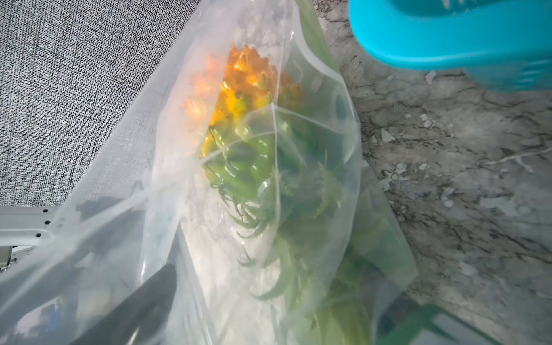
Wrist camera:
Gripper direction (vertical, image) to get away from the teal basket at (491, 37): down.
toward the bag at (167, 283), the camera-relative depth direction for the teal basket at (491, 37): farther
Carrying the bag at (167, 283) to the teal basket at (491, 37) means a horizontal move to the right in the frame.
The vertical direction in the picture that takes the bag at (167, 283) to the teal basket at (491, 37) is up.
